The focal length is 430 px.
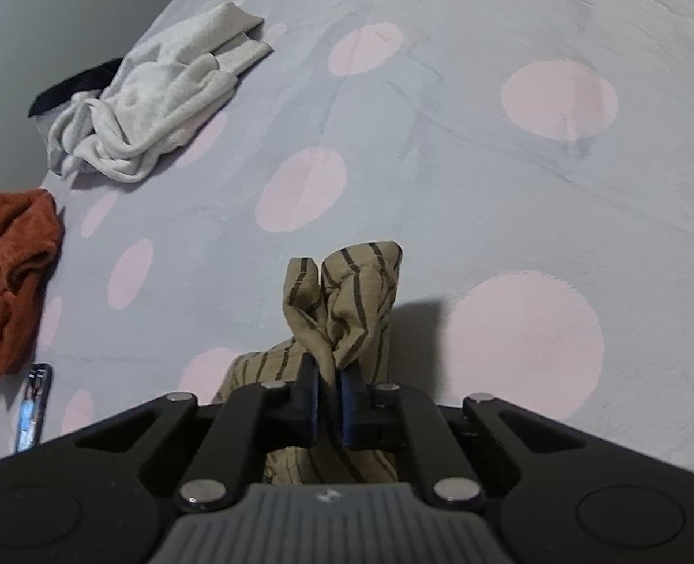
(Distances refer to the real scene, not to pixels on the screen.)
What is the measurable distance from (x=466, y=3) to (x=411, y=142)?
15.7cm

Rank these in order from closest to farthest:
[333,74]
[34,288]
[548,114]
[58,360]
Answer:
[548,114], [333,74], [58,360], [34,288]

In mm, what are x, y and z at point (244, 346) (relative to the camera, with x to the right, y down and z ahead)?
(-61, 39, 250)

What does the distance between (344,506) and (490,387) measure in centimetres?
13.3

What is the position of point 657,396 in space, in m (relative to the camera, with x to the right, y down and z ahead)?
(0.121, 0.046, 0.132)

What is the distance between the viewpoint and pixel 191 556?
0.044m

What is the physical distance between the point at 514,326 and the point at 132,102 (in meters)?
0.452

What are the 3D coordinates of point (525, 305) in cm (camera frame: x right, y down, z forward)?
(7.8, 1.1, 17.8)

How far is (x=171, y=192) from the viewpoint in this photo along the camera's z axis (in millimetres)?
379

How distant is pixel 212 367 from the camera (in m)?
0.257

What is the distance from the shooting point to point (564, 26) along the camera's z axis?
0.230 meters

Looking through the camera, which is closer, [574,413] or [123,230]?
[574,413]

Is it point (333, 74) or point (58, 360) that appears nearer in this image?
point (333, 74)

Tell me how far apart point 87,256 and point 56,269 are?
0.103 metres

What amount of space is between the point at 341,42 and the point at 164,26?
0.763 meters

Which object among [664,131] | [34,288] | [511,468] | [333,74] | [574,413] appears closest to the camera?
[511,468]

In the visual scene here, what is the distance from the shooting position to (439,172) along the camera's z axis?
0.767 ft

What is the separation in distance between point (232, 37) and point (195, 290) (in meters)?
0.324

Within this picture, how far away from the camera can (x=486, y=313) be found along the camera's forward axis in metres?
0.187

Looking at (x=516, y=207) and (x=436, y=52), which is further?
(x=436, y=52)

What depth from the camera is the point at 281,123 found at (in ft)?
1.100

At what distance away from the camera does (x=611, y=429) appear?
0.453ft

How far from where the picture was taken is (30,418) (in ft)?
1.183
